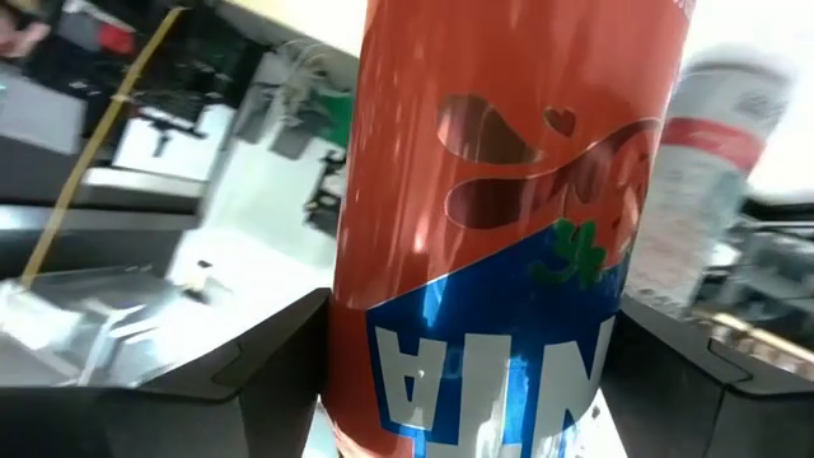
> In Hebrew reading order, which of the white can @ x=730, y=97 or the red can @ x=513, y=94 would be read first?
the white can
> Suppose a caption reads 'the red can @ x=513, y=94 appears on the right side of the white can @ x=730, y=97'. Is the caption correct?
no
